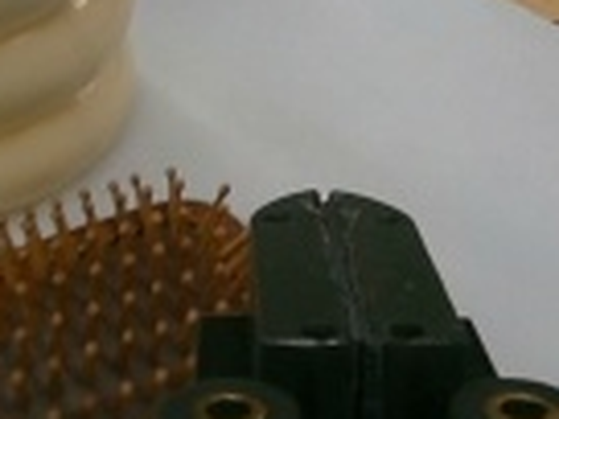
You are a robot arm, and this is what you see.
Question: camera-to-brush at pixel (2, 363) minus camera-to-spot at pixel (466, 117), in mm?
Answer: Approximately -118 mm.

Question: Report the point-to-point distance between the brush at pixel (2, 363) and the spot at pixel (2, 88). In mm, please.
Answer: Approximately 69 mm.

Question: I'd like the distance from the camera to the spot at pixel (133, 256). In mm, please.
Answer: Approximately 206 mm.

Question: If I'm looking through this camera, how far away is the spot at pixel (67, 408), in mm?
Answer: Approximately 182 mm.

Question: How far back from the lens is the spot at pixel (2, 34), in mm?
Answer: Approximately 205 mm.

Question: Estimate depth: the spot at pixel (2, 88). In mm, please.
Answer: Approximately 215 mm.

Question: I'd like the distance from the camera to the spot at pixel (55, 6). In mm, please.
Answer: Approximately 207 mm.

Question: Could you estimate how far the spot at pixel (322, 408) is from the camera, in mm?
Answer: Approximately 78 mm.

